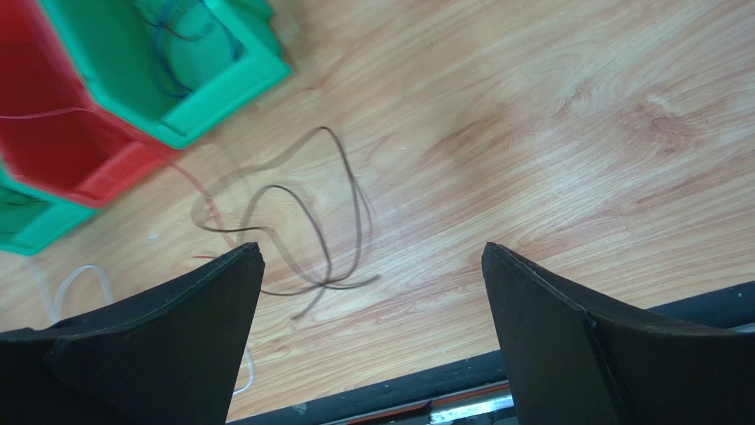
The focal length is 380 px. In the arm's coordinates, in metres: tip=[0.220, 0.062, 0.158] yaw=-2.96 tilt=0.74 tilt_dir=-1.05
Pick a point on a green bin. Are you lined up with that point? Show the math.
Green bin: pixel (229, 69)
Going straight down, the gripper lands at: (431, 198)
Offset right in the image ≈ -0.134 m
Offset up in the image ≈ 0.093 m
Image right, in the arm's axes = (cos(yaw), sin(yaw)) = (cos(-2.96), sin(-2.96)) = (-0.984, -0.181)
Image up, in the arm's axes = (-sin(yaw), cos(yaw)) = (0.181, -0.984)
Move = offset right × image right + offset up × image up = -0.134 × (-0.984, -0.181) + 0.093 × (0.181, -0.984) = (0.149, -0.067) m
Target = tip + move = (0.220, 0.062) + (0.149, -0.067) = (0.369, -0.005) m
Length of the move = √(0.149² + (-0.067)²) = 0.163 m
Lined up (within 0.02 m)? 0.163 ≥ 0.02, so no
